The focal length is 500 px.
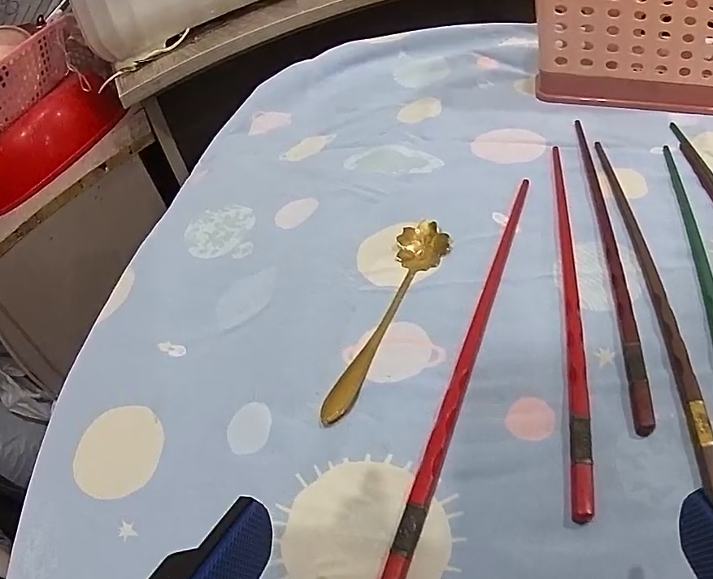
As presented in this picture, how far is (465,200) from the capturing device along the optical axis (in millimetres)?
280

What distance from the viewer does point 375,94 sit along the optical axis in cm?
40.7

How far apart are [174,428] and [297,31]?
1.725 ft

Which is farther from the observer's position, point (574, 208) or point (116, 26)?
point (116, 26)

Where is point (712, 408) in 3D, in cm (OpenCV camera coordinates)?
(13.6, 4.4, 15.3)

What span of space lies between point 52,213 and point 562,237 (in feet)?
2.002

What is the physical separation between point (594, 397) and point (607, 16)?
278 mm

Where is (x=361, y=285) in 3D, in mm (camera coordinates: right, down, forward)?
(2, -2, 253)

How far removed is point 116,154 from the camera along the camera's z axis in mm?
580

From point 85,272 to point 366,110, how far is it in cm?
46.3

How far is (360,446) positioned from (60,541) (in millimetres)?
159

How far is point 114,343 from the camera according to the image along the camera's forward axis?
275mm

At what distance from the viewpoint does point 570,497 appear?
150 mm

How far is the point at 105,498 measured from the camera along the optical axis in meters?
0.201

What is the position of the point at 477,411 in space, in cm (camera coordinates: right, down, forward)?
(4.6, 4.7, 18.6)

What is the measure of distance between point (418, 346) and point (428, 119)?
20.8 cm

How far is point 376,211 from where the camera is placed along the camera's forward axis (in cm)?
29.4

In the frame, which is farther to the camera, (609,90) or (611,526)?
(609,90)

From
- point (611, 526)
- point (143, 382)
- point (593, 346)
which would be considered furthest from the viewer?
point (143, 382)

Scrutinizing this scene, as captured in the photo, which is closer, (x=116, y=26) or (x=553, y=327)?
(x=553, y=327)

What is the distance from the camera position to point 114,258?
2.095 ft

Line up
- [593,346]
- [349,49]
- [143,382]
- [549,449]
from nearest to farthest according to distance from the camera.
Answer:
[549,449] → [593,346] → [143,382] → [349,49]

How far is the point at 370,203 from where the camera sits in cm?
30.1
